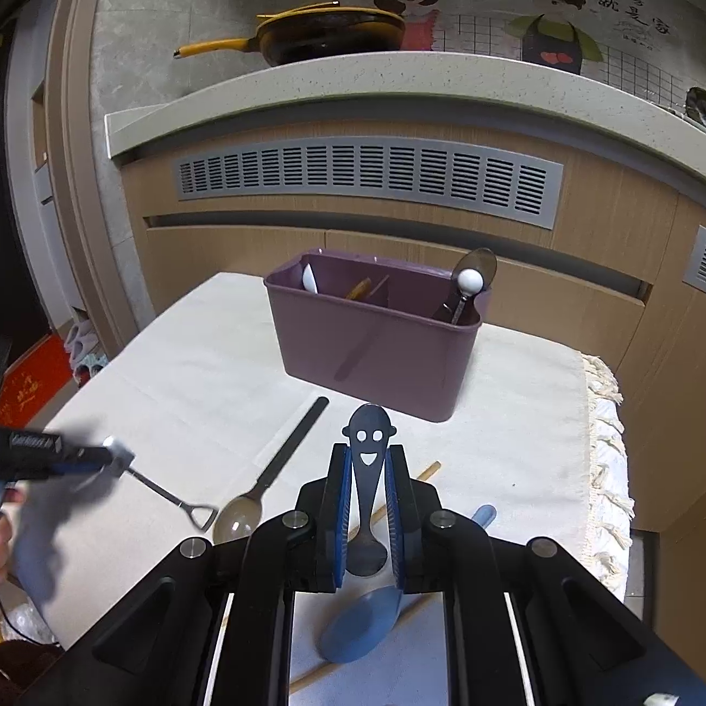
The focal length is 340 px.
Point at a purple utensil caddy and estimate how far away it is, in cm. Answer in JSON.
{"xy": [374, 346], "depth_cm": 26.8}
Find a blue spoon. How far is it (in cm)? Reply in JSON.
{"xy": [369, 613], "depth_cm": 15.5}
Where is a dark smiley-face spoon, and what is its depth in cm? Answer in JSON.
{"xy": [369, 434], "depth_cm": 12.8}
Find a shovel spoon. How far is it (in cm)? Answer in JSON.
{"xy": [172, 497], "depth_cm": 22.7}
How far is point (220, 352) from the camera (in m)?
0.371
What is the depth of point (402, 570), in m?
0.069
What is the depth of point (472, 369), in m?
0.351
